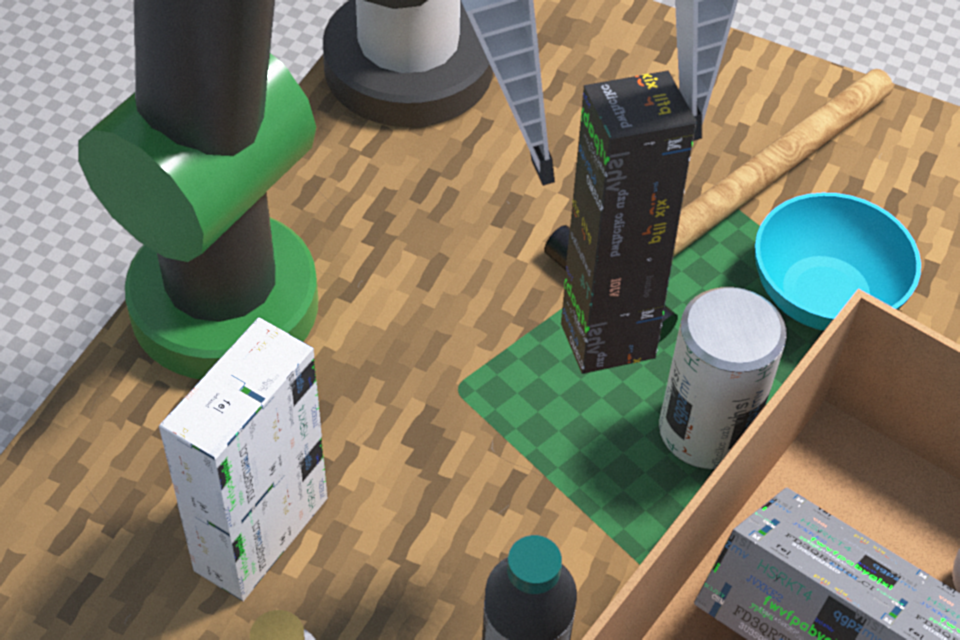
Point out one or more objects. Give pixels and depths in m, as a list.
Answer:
- bowl [834, 256]: 1.183 m
- can [720, 373]: 0.983 m

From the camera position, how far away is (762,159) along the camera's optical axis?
1.213 m

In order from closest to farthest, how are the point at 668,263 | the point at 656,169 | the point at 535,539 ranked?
1. the point at 656,169
2. the point at 668,263
3. the point at 535,539

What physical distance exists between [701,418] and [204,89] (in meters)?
0.378

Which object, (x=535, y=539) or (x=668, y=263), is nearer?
(x=668, y=263)

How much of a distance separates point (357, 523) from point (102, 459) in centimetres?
17.9

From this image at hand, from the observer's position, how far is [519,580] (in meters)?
0.875

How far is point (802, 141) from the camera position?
1.228 meters

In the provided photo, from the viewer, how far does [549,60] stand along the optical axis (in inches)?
51.49

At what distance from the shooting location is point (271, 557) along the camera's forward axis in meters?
1.012

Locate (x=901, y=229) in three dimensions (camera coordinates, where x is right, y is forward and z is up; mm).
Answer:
(305, 1148, 65)

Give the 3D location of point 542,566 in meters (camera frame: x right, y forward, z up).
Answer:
(0.034, 0.878, -0.136)

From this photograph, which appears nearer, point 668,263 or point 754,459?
point 668,263

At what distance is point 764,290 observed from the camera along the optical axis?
1168 mm

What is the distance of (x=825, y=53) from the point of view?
2199 mm

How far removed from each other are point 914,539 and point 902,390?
0.321 feet

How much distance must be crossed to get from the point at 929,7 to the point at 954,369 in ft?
4.556

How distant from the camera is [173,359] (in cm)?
109.1
